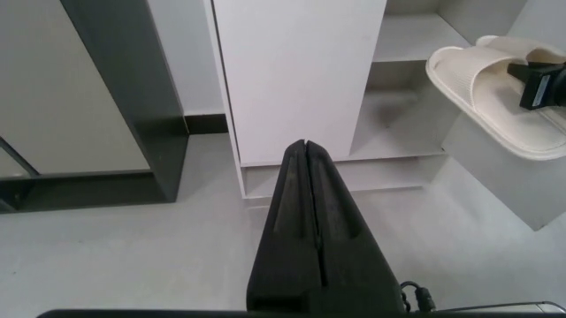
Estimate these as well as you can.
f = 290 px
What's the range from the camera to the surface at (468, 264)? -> About 57.0 cm
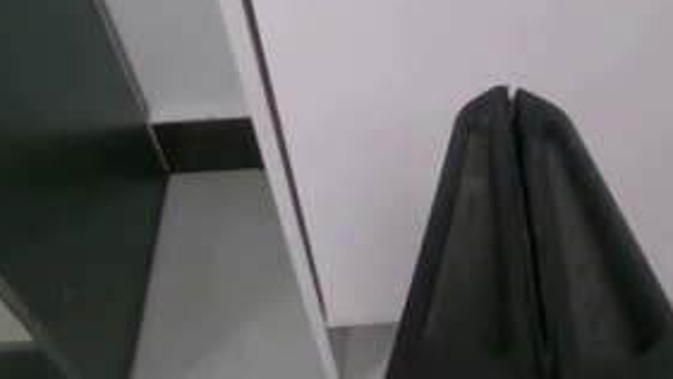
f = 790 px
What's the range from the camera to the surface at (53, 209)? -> About 51.6 cm
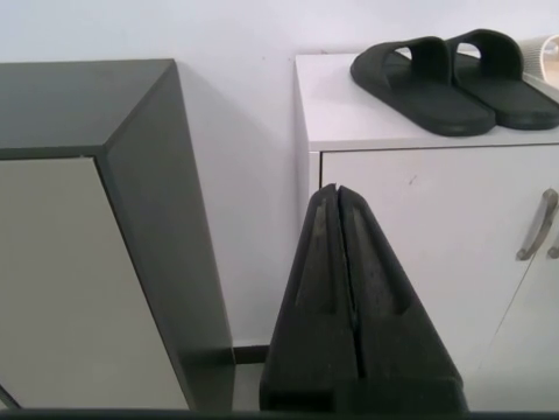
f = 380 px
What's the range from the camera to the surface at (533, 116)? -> About 34.3 cm
